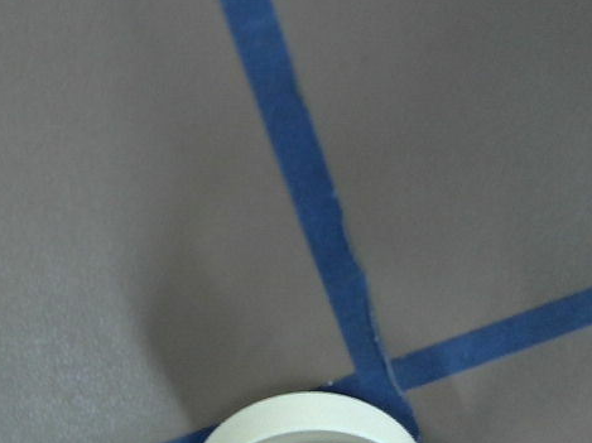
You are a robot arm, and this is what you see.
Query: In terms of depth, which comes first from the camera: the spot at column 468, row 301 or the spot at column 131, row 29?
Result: The spot at column 131, row 29.
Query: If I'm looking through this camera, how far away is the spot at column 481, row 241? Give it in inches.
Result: 6.0 inches.
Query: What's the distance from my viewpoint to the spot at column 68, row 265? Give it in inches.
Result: 5.8 inches.
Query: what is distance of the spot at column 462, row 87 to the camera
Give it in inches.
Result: 5.6 inches.
